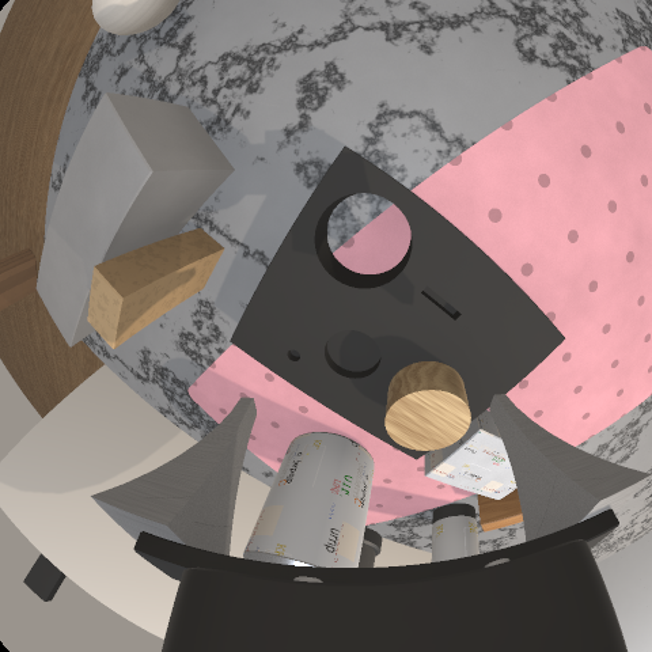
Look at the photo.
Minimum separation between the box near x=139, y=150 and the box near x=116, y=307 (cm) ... 0.9 cm
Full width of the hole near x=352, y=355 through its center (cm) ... 3.0 cm
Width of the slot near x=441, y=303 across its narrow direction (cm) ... 0.5 cm
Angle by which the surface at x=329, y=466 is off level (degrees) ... 90 deg
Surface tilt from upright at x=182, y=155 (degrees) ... 0 deg
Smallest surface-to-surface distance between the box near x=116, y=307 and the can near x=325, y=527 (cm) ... 13.1 cm
